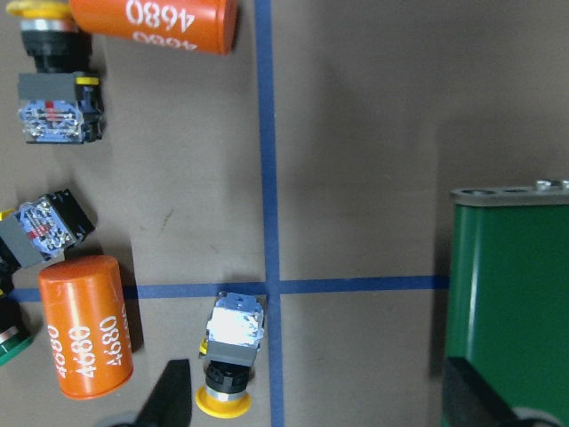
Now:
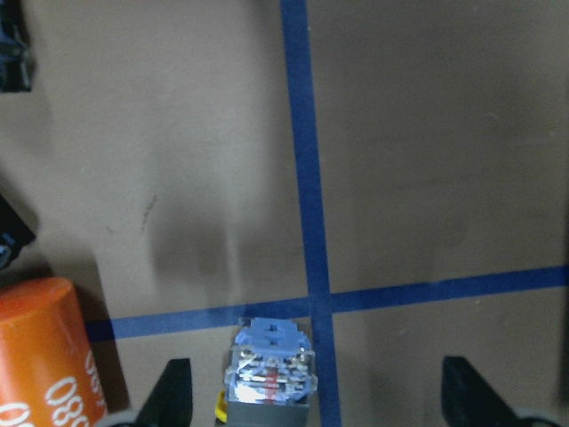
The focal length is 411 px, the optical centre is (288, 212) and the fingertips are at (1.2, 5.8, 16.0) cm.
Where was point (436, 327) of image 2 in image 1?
[348, 309]
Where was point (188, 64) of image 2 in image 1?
[199, 130]
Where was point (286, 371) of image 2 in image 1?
[245, 325]
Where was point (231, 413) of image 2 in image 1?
[209, 348]
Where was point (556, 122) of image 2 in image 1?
[428, 183]
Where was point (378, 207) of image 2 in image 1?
[313, 228]
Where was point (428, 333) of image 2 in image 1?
[342, 312]
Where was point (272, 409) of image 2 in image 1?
[234, 348]
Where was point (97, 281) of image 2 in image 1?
[130, 260]
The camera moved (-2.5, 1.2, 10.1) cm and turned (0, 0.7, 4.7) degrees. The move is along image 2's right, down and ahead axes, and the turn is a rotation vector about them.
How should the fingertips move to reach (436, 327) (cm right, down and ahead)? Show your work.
Same point in image 1: (348, 309)
Lens distortion: small
With the camera's turn undone = (348, 309) rotated by (0, -0.7, -4.7) degrees = (351, 304)
Disparity in x = 351 - 436 = -85 px
Pixels from centre = 351 - 288 = 63 px
Depth = (focal length * move right - pixels from centre * move ahead) / disparity = (411 * (-2.5) - 63 * 10.1) / (-85) = (-1027.5 - 636.3) / (-85) = -1663.8 / (-85) = 19.6 cm
Right of the camera = (x - centre x) * depth / focal length = (436 - 288) * 19.6 / 411 = 7.1 cm
Down from the camera = (y - centre y) * depth / focal length = (327 - 212) * 19.6 / 411 = 5.5 cm
Offset = (right, down, depth) - fingertips = (7.1, 5.5, 19.6) - (1.2, 5.8, 16.0) = (5.9, -0.3, 3.6) cm
Is that point where the fingertips would close? no
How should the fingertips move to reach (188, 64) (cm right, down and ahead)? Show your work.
Same point in image 1: (199, 130)
Lens distortion: small
With the camera's turn undone = (199, 130) rotated by (0, -0.7, -4.7) degrees = (187, 138)
Disparity in y = 138 - 64 = 74 px
Pixels from centre = 138 - 212 = -74 px
Depth = (focal length * move down - pixels from centre * move ahead) / disparity = (411 * 1.2 - (-74) * 10.1) / 74 = (493.2 - (-747.4)) / 74 = 1240.6 / 74 = 16.8 cm
Right of the camera = (x - centre x) * depth / focal length = (188 - 288) * 16.8 / 411 = -4.1 cm
Down from the camera = (y - centre y) * depth / focal length = (64 - 212) * 16.8 / 411 = -6.0 cm
Offset = (right, down, depth) - fingertips = (-4.1, -6.0, 16.8) - (1.2, 5.8, 16.0) = (-5.3, -11.8, 0.8) cm
Is that point where the fingertips would close? no
